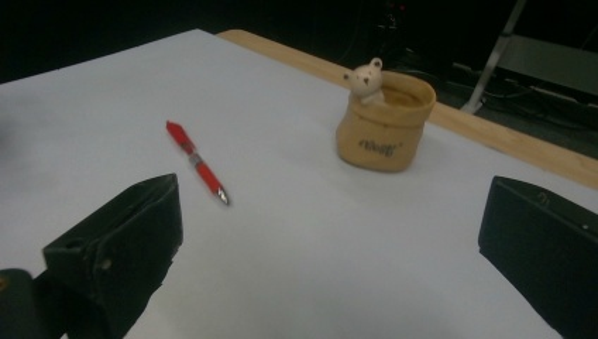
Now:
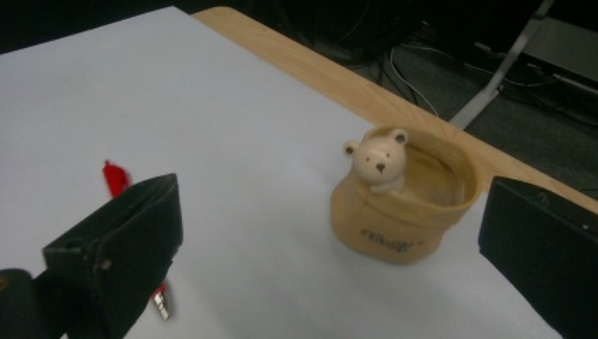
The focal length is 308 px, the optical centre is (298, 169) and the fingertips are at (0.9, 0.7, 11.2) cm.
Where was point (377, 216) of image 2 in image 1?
[368, 125]
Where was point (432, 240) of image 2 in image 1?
[409, 142]
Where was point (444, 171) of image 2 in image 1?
[413, 101]
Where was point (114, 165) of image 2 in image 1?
[173, 123]
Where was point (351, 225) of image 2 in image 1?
[352, 140]
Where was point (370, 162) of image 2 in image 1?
[359, 79]
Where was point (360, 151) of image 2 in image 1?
[352, 75]
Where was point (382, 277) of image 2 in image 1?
[378, 180]
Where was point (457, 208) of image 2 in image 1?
[423, 108]
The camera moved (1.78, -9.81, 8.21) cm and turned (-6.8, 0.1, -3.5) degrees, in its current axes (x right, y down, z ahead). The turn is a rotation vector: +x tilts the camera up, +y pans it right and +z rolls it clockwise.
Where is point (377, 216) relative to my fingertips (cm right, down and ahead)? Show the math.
Same point in image 1: (368, 125)
Lens distortion: small
With the camera's turn undone = (368, 125) rotated by (6.8, -0.1, 3.5) degrees = (373, 91)
Disparity in y = 91 - 216 = -125 px
Pixels from centre = 91 - 169 = -78 px
Depth = (focal length * move down - pixels from centre * move ahead) / disparity = (308 * (-9.81) - (-78) * 8.21) / (-125) = (-3021.48 - (-640.38)) / (-125) = -2381.1 / (-125) = 19.0 cm
Right of the camera = (x - centre x) * depth / focal length = (377 - 298) * 19.0 / 308 = 4.9 cm
Down from the camera = (y - centre y) * depth / focal length = (216 - 169) * 19.0 / 308 = 2.9 cm
Offset = (right, down, depth) - fingertips = (4.9, 2.9, 19.0) - (0.9, 0.7, 11.2) = (4.0, 2.2, 7.8) cm
Between the fingers? no
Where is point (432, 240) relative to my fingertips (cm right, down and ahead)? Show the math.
Same point in image 1: (409, 142)
Lens distortion: small
With the camera's turn undone = (409, 142) rotated by (6.8, -0.1, 3.5) degrees = (413, 112)
Disparity in y = 112 - 240 = -128 px
Pixels from centre = 112 - 169 = -57 px
Depth = (focal length * move down - pixels from centre * move ahead) / disparity = (308 * (-9.81) - (-57) * 8.21) / (-128) = (-3021.48 - (-467.97)) / (-128) = -2553.51 / (-128) = 19.9 cm
Right of the camera = (x - centre x) * depth / focal length = (432 - 298) * 19.9 / 308 = 8.7 cm
Down from the camera = (y - centre y) * depth / focal length = (240 - 169) * 19.9 / 308 = 4.6 cm
Offset = (right, down, depth) - fingertips = (8.7, 4.6, 19.9) - (0.9, 0.7, 11.2) = (7.8, 3.9, 8.7) cm
Between the fingers? no
